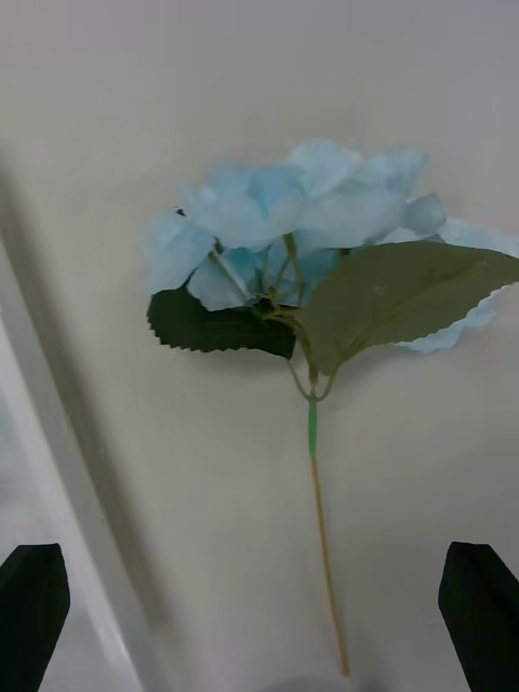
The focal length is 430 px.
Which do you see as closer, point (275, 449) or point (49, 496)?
point (49, 496)

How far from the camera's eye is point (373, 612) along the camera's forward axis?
25.3cm

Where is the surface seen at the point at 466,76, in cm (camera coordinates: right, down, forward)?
(12.0, -15.5, 24.0)

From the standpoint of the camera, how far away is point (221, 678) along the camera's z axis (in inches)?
10.11

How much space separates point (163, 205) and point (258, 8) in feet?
0.411

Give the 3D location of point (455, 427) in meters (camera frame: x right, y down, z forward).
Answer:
(0.117, 0.048, 0.248)

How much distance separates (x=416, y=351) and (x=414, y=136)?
12.4 centimetres

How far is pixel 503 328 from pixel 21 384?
0.872ft

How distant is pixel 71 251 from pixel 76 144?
0.062 metres

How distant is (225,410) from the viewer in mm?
250

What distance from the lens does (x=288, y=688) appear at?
0.840 ft

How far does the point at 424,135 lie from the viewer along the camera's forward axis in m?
0.241

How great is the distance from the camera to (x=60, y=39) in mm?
243

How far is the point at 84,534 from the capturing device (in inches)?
8.49

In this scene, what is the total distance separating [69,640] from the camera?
247mm

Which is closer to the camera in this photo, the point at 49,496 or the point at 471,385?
the point at 49,496

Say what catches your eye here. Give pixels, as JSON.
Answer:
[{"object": "bloom", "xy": [304, 226]}]
